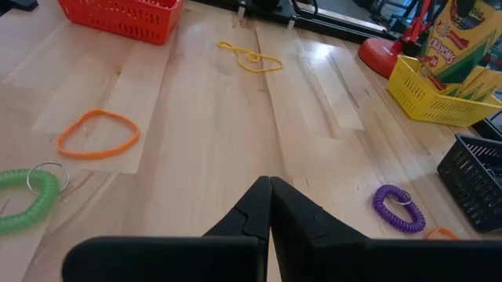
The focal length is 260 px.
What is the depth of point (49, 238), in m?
0.163
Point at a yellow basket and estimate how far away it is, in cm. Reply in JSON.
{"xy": [427, 106], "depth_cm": 37.8}
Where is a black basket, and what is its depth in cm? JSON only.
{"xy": [469, 168], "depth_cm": 27.9}
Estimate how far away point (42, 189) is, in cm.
17.7
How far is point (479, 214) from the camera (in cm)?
26.8
